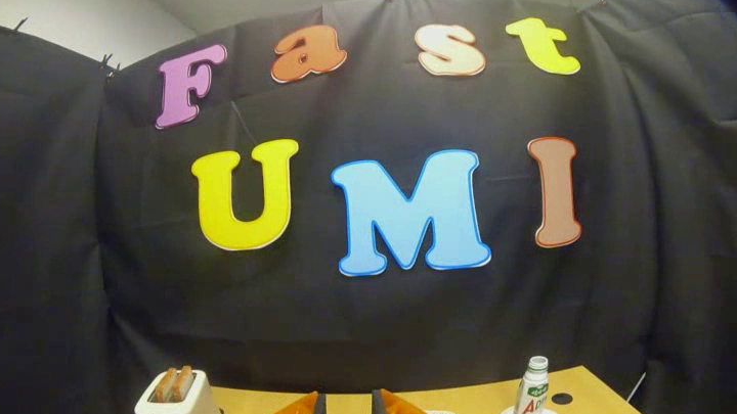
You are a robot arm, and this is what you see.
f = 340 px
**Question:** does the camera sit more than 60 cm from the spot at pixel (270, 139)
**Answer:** Yes.

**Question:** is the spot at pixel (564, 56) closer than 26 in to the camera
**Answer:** No.

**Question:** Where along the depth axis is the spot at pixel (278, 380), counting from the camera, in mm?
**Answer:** That's 779 mm.

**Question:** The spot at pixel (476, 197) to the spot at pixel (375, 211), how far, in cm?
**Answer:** My estimate is 26.5 cm.

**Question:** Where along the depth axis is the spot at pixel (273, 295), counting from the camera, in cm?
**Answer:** That's 81.0 cm.

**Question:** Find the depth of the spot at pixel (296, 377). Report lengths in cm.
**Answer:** Estimated at 77.7 cm.

